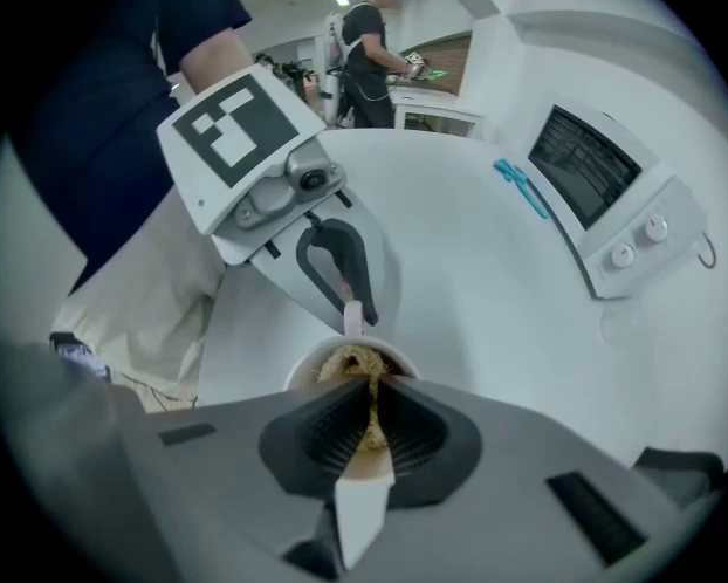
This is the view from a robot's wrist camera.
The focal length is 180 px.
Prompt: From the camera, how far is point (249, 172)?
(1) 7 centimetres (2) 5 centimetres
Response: 1

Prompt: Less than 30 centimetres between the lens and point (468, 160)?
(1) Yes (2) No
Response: 2

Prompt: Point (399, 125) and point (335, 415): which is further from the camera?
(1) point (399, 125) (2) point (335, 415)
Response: 1

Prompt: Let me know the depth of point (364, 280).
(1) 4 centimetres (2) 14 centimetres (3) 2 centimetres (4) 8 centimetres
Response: 2

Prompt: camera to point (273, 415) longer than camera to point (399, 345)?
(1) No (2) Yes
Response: 1

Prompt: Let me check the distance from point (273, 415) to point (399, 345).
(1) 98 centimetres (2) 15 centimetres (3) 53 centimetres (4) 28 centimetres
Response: 2

